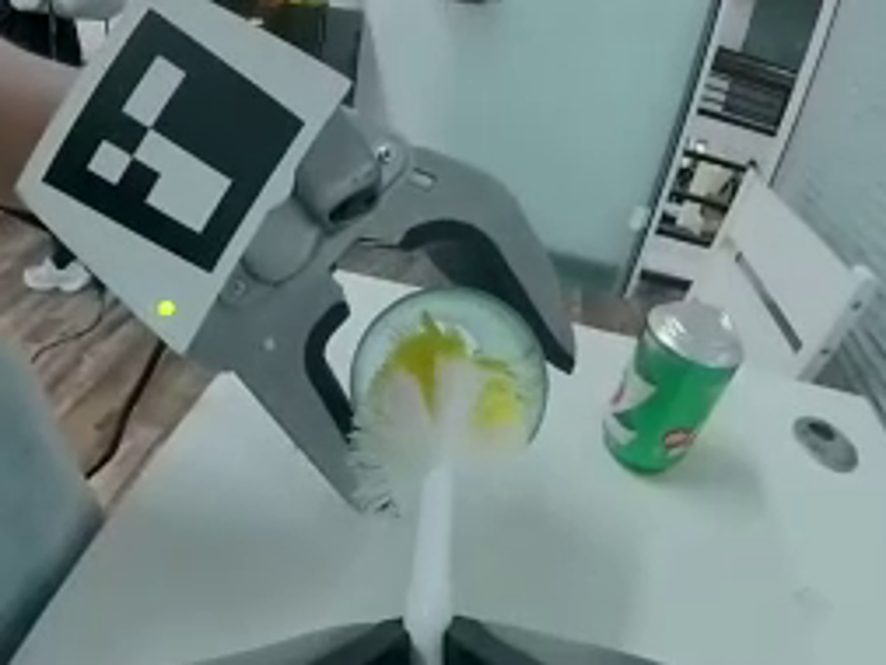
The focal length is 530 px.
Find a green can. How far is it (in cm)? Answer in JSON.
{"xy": [688, 355], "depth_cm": 29.7}
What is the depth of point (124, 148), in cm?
12.0
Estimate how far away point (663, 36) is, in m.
1.563
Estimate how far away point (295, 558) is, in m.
0.284
